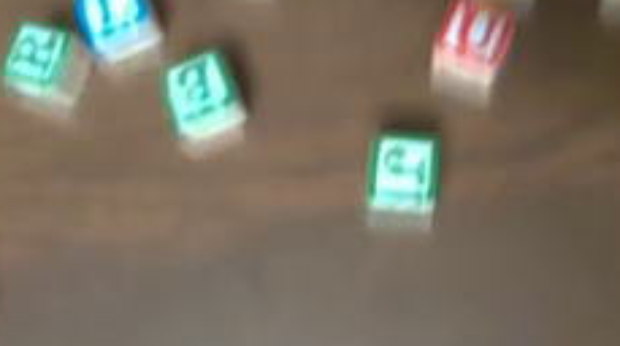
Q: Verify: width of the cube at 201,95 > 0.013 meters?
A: yes
